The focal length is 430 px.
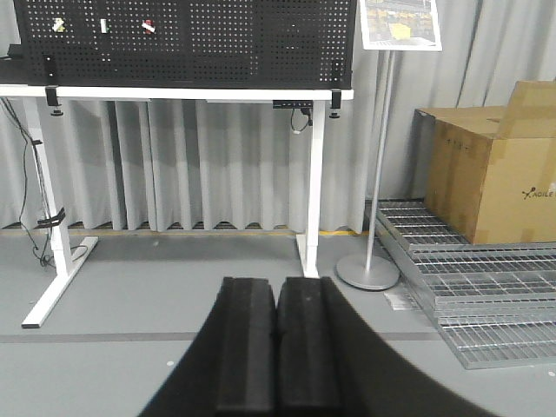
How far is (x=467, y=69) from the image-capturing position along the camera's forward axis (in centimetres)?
216.7

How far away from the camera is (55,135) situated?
6.728 feet

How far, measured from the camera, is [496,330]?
1554 mm

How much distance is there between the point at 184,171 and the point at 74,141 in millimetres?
522

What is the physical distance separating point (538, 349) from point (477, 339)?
0.624 feet

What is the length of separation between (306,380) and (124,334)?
1596 mm

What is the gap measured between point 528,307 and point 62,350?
162.3 cm

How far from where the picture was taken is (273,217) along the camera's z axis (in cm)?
225.8

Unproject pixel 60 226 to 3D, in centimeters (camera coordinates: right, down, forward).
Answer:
(-86.9, 12.6, 173.1)

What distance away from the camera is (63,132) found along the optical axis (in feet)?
6.67

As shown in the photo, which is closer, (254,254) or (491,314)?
(491,314)

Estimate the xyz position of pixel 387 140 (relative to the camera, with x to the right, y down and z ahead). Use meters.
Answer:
(0.573, -0.287, 2.266)

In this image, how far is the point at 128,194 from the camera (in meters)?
2.12

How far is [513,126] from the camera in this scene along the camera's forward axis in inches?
62.59

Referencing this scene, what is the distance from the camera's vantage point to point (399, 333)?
155.2 centimetres

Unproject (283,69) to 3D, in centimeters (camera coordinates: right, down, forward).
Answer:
(1.8, -39.3, 134.4)

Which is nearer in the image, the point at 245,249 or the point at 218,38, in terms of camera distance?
the point at 218,38

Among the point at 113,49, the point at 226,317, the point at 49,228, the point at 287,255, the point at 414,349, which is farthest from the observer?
the point at 287,255

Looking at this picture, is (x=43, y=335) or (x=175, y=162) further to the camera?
(x=175, y=162)

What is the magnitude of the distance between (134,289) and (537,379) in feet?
4.80

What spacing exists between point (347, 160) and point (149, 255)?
1063mm

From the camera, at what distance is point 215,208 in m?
2.22

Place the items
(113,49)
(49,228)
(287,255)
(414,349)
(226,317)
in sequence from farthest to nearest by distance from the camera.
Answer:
(287,255), (49,228), (414,349), (113,49), (226,317)
